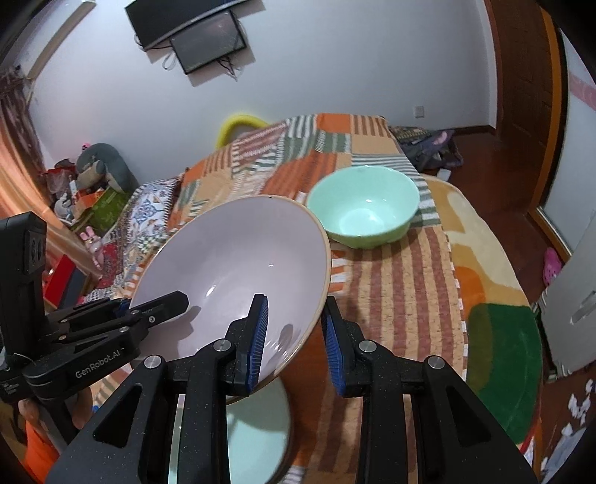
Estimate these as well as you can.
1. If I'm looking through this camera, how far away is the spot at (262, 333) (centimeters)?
9.6 centimeters.
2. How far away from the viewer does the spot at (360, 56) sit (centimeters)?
100.3 centimeters.
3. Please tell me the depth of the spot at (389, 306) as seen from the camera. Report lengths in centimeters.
21.0 centimeters.
